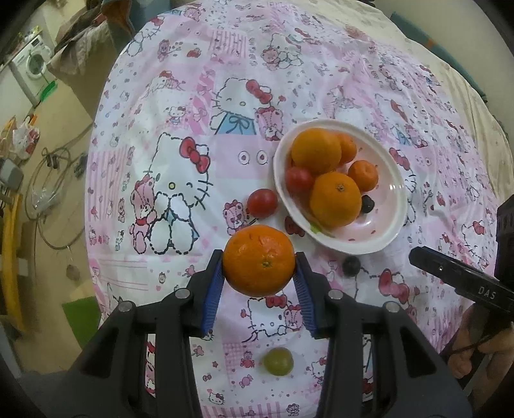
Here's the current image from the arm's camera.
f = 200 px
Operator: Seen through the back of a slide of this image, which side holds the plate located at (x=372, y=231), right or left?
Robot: left
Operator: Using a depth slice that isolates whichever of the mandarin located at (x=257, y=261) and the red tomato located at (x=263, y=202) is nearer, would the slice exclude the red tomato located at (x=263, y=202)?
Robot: yes
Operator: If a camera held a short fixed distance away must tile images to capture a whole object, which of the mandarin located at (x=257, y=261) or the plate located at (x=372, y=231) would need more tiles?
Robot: the plate
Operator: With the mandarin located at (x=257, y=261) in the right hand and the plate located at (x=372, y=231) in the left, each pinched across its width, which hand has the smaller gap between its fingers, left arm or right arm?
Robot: right arm
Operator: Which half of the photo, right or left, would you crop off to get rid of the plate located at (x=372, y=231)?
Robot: right
